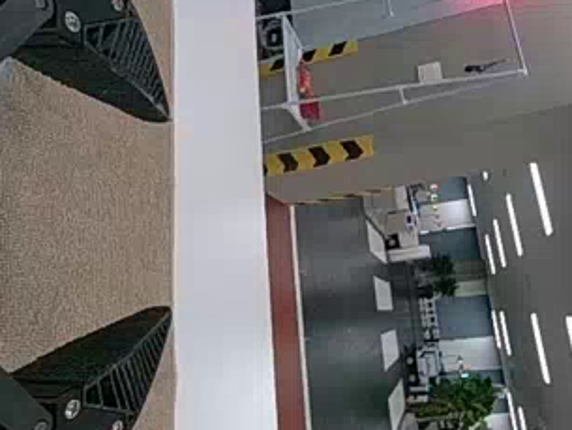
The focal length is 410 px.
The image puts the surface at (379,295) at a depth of 6.86 m.
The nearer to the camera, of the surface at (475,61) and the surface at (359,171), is the surface at (475,61).
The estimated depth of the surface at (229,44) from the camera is 0.60 m.
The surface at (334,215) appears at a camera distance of 4.77 m.
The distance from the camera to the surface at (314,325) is 3.49 m.
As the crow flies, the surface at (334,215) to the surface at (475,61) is 2.87 m.
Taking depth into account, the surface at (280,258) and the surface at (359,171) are 0.91 m apart.
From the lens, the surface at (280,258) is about 3.00 m away.
